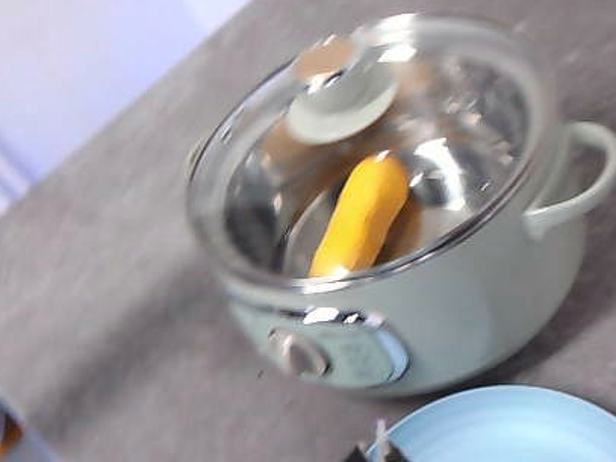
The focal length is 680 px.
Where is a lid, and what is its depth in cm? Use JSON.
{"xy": [444, 93], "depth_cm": 47.9}
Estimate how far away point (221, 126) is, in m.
0.49
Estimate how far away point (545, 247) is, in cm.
38.6
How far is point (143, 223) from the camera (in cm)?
69.3
